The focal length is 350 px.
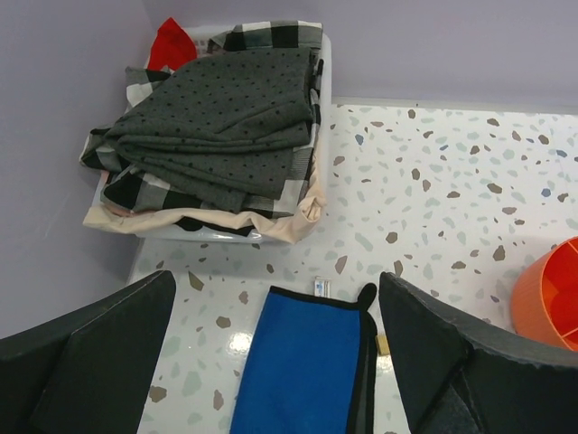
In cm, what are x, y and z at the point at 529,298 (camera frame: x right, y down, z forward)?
(24.8, 8.3, 36.7)

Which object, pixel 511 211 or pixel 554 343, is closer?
pixel 554 343

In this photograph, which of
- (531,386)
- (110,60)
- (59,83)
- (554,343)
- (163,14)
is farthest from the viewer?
(163,14)

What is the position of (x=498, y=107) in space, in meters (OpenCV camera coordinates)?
(0.337, -0.186, 0.574)

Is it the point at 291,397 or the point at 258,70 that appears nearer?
the point at 291,397

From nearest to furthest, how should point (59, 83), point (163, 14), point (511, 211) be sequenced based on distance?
point (59, 83), point (511, 211), point (163, 14)

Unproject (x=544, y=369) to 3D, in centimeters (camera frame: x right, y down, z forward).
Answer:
(3.8, 2.3, 5.3)

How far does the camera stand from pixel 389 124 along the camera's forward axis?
566 millimetres

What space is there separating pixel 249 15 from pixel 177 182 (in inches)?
11.72

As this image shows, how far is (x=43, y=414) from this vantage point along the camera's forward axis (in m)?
0.07

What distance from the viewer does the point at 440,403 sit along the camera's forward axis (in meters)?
0.09

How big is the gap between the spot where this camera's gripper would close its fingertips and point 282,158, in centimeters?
26.1

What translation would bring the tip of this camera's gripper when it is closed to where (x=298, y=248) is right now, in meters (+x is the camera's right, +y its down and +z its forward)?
(0.013, 0.014, 0.328)

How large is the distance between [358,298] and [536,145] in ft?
1.24

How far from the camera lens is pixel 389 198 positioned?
19.88 inches

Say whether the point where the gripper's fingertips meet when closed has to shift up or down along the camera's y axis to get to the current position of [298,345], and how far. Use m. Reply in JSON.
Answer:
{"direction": "down", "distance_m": 0.121}

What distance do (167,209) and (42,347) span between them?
318 millimetres

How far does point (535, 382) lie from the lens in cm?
5.4

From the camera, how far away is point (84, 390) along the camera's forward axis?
83 millimetres

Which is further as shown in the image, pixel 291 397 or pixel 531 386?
pixel 291 397

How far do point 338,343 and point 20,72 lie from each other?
16.49 inches

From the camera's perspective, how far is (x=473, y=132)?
1.810 feet

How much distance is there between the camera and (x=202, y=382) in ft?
1.33

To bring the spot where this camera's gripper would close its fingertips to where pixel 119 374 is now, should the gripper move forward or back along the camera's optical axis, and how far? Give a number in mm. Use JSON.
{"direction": "back", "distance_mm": 48}

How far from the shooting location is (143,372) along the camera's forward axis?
116mm

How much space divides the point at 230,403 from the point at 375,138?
42.1 centimetres

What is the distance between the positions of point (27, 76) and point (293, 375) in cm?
40.3
